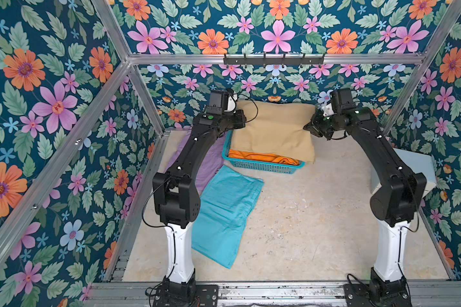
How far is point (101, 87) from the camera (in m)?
0.82
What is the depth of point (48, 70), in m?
0.63
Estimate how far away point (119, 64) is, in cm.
92.2
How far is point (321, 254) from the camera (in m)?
0.84
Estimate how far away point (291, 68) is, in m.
1.01
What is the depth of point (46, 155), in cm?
62.7
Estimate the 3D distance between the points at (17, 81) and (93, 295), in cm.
67.2
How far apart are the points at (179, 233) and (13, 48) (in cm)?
57.4
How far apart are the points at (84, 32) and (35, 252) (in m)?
0.65
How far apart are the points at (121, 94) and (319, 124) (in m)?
0.79
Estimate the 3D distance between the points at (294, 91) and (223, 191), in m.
0.56
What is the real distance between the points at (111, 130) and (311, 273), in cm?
89.2
